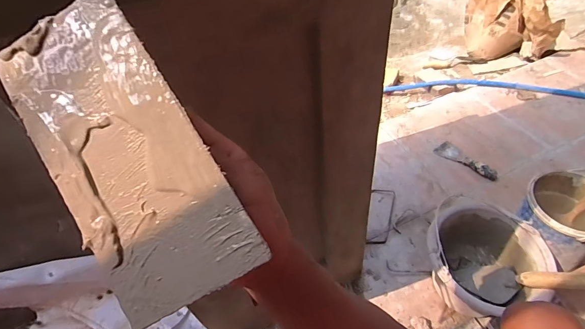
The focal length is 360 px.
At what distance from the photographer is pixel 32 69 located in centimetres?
19.8

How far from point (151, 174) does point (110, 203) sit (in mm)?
28

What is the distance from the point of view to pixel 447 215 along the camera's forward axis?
796 mm

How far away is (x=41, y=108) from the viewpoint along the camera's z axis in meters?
0.197

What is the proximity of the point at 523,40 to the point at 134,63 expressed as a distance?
157.8cm

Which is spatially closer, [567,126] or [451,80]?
[567,126]

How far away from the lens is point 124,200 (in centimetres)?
19.3

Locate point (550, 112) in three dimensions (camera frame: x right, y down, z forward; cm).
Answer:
(86.0, -17.4, 113.6)

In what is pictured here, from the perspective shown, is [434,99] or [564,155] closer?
[564,155]

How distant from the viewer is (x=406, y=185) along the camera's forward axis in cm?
100.7

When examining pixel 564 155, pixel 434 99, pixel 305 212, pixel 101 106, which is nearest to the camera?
pixel 101 106

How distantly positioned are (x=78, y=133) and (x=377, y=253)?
0.796 meters

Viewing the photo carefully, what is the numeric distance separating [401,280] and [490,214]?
0.823ft

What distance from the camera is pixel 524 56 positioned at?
133.9 cm

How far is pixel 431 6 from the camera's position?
1.938 metres

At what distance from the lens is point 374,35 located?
0.404 metres

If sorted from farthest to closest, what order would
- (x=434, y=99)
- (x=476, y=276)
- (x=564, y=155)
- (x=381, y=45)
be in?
(x=434, y=99) → (x=564, y=155) → (x=476, y=276) → (x=381, y=45)

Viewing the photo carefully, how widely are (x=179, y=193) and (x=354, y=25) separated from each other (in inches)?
11.14

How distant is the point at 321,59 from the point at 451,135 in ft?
2.833

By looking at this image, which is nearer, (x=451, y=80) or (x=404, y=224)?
(x=404, y=224)

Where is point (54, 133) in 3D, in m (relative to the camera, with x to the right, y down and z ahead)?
(-0.122, -0.016, 0.196)

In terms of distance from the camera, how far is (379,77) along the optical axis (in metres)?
0.449

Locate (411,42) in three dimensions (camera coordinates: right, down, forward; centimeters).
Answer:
(60.7, -62.0, 179.6)
